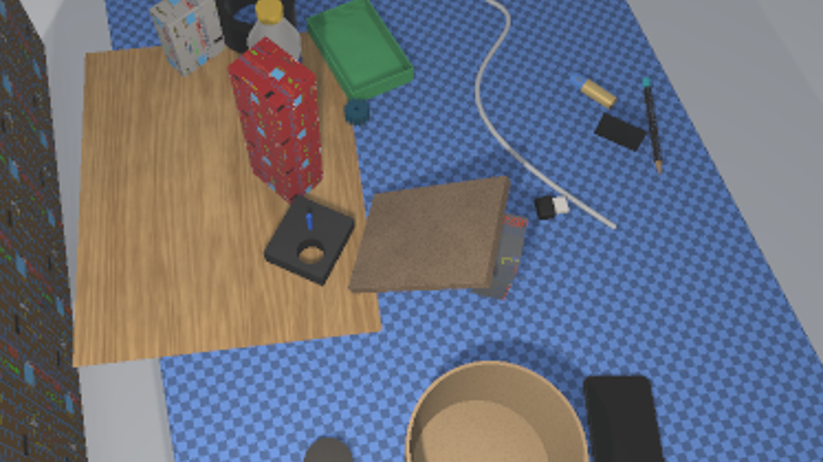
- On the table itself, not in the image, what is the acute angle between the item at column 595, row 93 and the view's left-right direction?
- 40 degrees
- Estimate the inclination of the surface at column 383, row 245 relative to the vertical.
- 54 degrees
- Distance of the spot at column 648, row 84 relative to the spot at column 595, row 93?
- 7.6 cm
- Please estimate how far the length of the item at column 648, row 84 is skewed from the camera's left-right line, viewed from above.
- 89 degrees
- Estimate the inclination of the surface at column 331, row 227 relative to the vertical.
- 89 degrees
